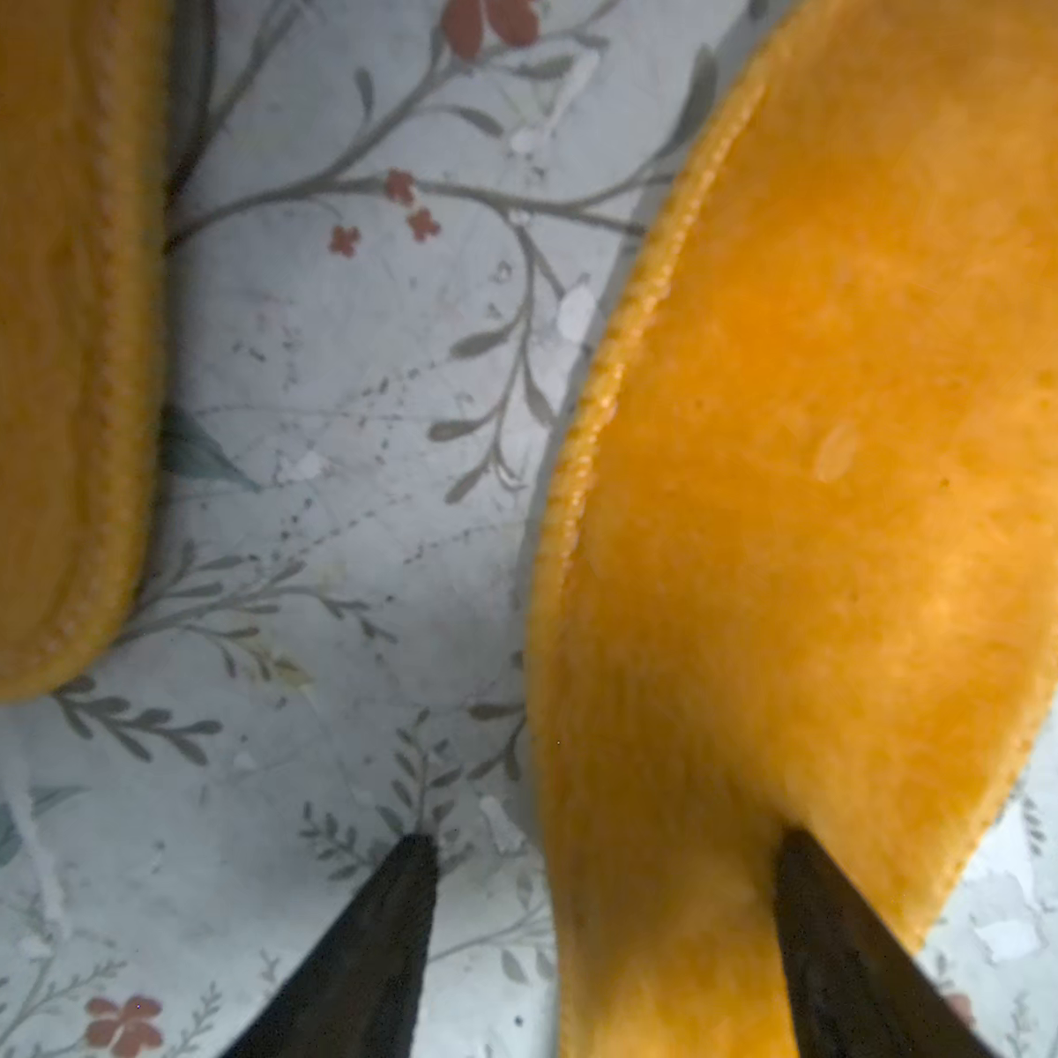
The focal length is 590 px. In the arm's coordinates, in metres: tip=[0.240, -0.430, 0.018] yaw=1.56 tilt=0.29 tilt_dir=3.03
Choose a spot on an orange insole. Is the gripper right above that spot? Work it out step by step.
Orange insole: at (853, 457)
Where the gripper would land: (599, 864)
Gap right in the picture: about 0.034 m
Gap up in the picture: about 0.061 m
Picture right, in the arm's axes = (cos(yaw), sin(yaw)) = (cos(1.56), sin(1.56)) = (0.011, 1.000)
Picture up, in the arm's axes = (-sin(yaw), cos(yaw)) = (-1.000, 0.011)
Move = gap right * picture right + gap up * picture up = 0.034 * (0.011, 1.000) + 0.061 * (-1.000, 0.011) = (-0.061, 0.035) m
New position = tip + move = (0.240, -0.430) + (-0.061, 0.035) = (0.179, -0.395) m
Distance to move = sqrt((-0.061)^2 + 0.035^2) = 0.070 m
Lined up (within 0.02 m)? 0.070 >= 0.02, so no
